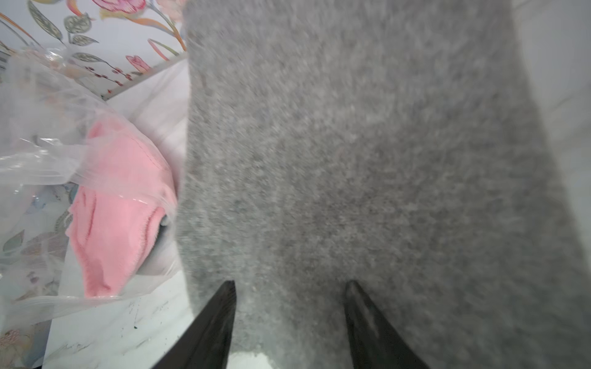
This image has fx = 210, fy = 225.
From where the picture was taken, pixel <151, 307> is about 15 in away.
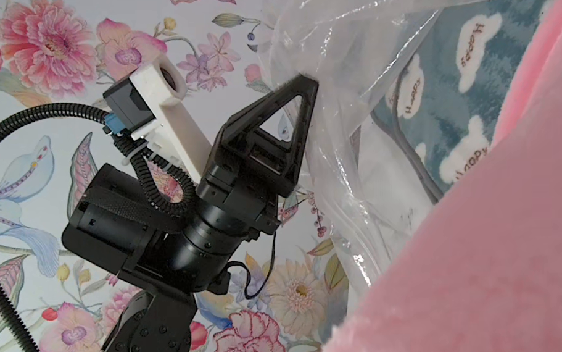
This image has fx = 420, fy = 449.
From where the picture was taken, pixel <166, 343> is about 14 in away.
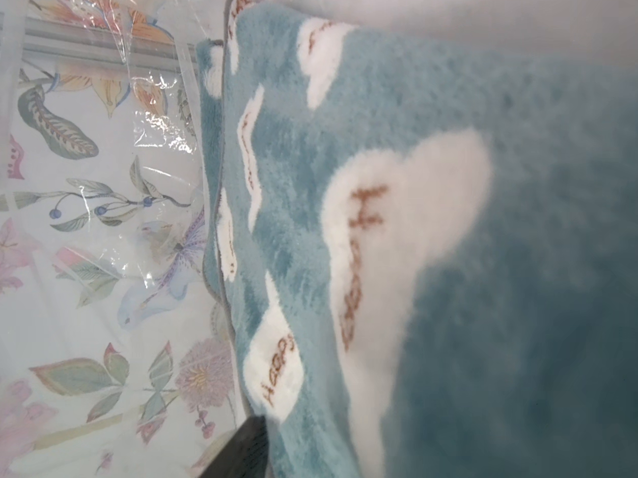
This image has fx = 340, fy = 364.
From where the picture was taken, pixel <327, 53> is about 4 in away.
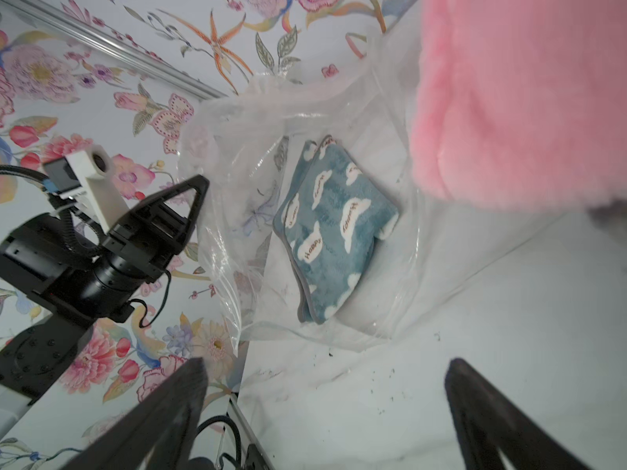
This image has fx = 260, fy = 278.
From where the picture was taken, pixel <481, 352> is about 8 in away.
